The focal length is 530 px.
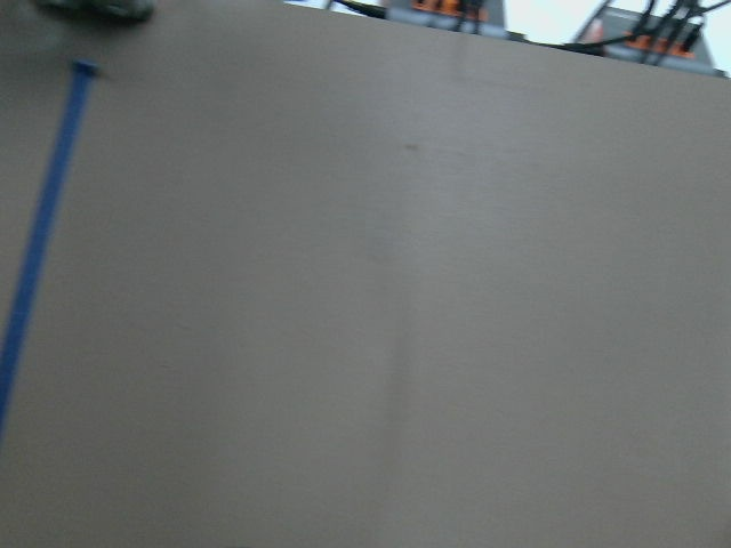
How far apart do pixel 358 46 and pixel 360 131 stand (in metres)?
0.054

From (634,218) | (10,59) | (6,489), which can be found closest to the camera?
(6,489)

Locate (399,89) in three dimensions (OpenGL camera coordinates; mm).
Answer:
(20, 111, -320)

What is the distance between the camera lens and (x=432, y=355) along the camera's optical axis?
29.8cm

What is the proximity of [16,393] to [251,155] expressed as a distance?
0.565 ft

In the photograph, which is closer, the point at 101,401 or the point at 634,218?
the point at 101,401

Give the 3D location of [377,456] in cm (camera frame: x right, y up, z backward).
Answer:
(0.6, -10.0, -28.6)

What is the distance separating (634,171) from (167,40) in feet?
0.963

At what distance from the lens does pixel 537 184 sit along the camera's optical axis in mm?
323

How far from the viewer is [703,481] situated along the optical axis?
12.12 inches

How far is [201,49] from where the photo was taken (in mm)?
306

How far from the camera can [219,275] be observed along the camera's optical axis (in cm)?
28.8

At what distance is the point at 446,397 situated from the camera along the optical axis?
295 mm

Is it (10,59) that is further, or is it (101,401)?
(10,59)

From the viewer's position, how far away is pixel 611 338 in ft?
1.029

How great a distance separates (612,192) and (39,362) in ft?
1.111

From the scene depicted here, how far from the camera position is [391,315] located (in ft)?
0.978

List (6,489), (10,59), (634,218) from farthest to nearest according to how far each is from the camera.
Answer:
(634,218), (10,59), (6,489)

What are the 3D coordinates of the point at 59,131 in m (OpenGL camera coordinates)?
(-0.167, 0.077, -0.287)

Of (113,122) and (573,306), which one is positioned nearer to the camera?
(113,122)

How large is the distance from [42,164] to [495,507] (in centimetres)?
30.8

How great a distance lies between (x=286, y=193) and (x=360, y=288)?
0.069 metres

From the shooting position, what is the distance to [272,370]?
285 mm
